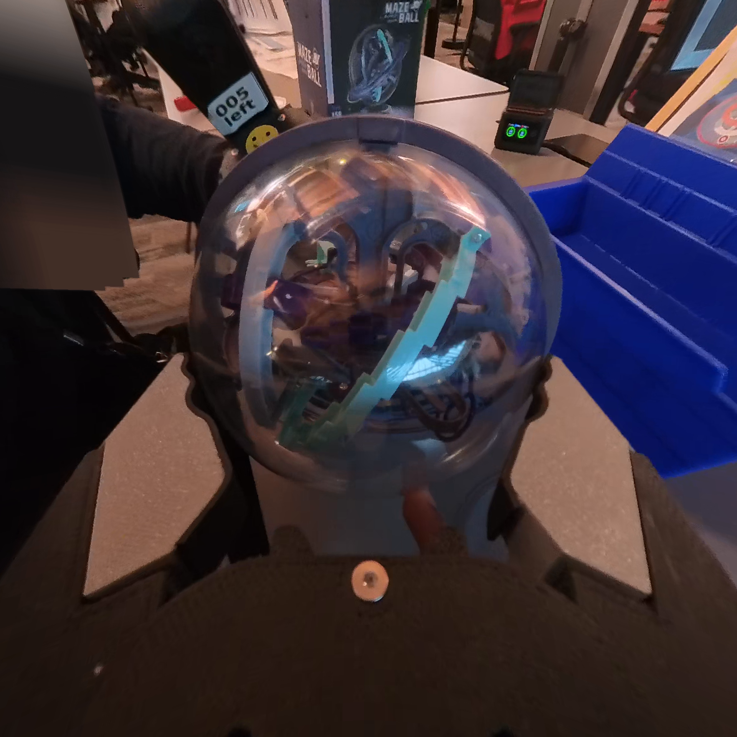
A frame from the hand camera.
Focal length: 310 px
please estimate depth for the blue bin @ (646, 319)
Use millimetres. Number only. 147
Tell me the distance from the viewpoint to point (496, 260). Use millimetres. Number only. 107
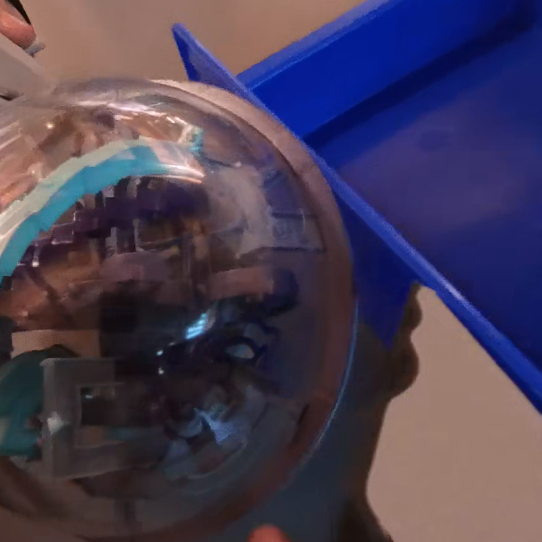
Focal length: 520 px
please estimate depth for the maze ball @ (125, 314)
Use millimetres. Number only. 120
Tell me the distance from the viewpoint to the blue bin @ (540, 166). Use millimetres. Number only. 301
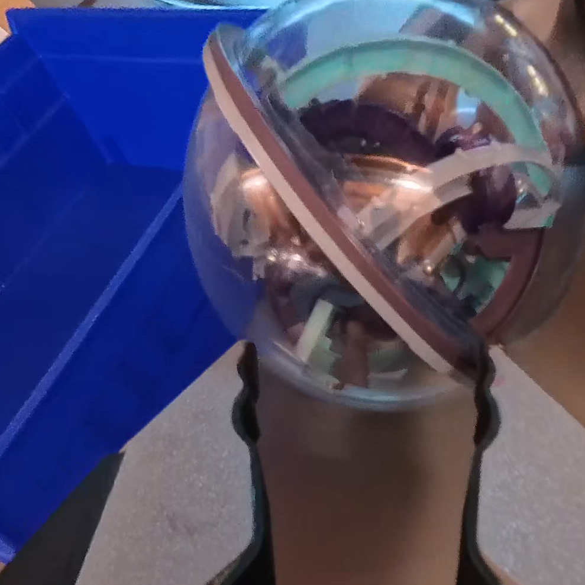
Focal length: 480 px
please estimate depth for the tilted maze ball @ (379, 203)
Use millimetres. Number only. 128
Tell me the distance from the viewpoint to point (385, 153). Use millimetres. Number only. 140
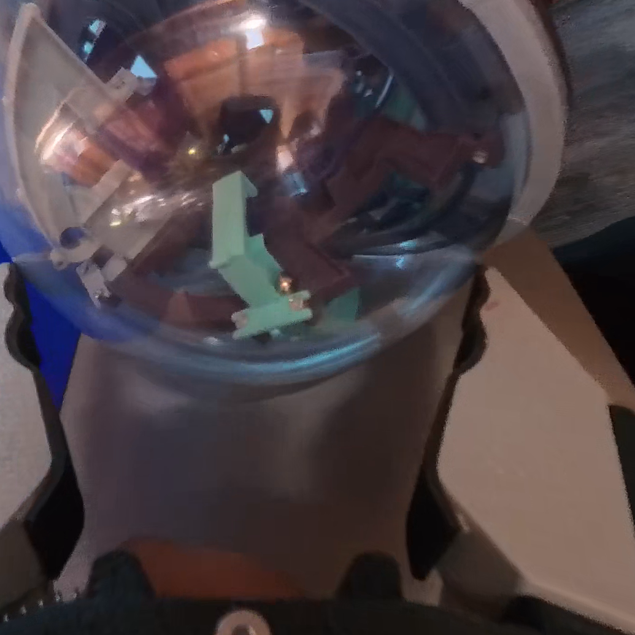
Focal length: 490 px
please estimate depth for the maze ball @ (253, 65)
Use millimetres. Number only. 88
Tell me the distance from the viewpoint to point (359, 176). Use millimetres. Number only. 99
